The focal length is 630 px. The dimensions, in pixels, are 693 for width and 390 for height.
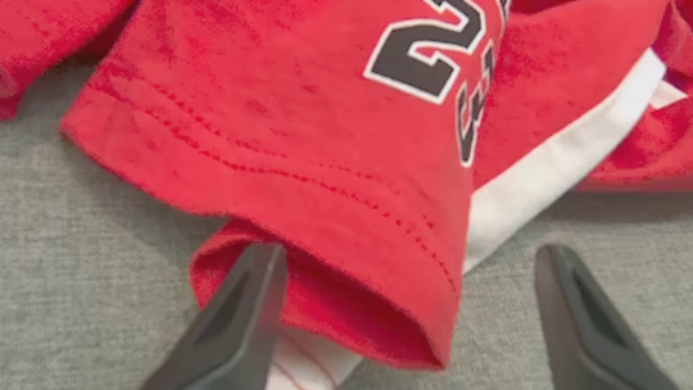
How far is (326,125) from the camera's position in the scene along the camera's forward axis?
120mm

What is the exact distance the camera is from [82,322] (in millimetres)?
114

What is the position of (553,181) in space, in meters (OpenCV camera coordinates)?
(0.047, -0.003, 0.141)

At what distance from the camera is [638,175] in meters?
0.15

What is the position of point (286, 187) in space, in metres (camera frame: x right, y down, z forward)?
(-0.010, -0.001, 0.112)

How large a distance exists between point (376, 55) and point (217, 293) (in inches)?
2.33

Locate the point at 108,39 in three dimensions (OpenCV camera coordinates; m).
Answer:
(-0.053, -0.035, 0.146)

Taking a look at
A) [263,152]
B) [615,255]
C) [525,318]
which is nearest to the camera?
[263,152]

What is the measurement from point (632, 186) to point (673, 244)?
0.03 metres

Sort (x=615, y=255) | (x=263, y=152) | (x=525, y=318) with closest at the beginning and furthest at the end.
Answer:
(x=263, y=152) < (x=525, y=318) < (x=615, y=255)

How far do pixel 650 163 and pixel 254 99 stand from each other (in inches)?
3.99

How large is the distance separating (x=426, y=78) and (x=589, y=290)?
0.178ft

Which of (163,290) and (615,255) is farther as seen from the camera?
(615,255)

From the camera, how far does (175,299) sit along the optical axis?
0.12 meters

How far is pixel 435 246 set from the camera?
0.11 m

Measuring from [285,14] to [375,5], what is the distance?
0.064 ft

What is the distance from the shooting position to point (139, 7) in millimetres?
144

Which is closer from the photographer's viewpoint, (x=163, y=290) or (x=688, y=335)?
(x=163, y=290)

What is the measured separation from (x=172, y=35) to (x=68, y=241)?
0.05 meters

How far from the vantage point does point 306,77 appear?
12.7cm

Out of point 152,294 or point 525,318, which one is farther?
point 525,318

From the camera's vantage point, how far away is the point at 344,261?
0.10m

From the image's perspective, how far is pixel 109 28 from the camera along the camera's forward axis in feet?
0.47
